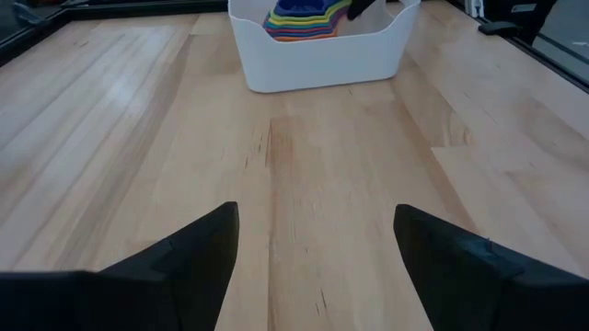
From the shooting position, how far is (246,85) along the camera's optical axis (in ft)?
1.118

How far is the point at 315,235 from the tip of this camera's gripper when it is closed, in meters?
0.085

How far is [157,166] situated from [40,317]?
0.737 feet

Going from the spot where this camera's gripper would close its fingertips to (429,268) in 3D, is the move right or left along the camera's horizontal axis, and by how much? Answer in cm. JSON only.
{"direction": "right", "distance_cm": 2.8}

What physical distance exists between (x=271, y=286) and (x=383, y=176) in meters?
0.117

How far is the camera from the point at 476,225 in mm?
193

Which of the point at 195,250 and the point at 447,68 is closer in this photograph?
the point at 195,250

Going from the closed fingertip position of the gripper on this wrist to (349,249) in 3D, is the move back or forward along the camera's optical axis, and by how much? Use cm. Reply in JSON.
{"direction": "forward", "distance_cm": 7.4}

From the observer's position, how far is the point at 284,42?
27.9cm

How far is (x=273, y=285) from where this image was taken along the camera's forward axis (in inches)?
6.61

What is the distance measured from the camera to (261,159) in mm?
246

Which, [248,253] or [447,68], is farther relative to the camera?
[447,68]

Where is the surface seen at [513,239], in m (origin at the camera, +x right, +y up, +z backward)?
(0.136, -0.044, -0.184)

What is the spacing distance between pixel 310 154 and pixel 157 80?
228mm

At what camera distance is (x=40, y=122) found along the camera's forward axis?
0.297m

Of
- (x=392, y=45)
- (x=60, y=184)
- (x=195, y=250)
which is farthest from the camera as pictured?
(x=392, y=45)

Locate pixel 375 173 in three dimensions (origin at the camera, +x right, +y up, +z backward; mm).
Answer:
(61, -4, -231)

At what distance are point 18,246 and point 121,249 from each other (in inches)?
2.67

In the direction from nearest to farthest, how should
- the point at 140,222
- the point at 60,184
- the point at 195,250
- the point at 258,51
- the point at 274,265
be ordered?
1. the point at 195,250
2. the point at 274,265
3. the point at 140,222
4. the point at 60,184
5. the point at 258,51

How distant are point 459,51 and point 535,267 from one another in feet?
1.344

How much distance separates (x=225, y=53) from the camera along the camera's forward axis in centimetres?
40.8

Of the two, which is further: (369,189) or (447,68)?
(447,68)

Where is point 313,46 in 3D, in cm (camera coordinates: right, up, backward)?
(1.6, 11.8, -28.8)

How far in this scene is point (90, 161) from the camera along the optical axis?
9.85 inches

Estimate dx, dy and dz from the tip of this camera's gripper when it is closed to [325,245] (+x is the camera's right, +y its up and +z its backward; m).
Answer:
(0.008, -0.029, -0.076)

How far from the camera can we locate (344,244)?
0.186 m

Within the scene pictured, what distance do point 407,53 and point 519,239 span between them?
0.932 feet
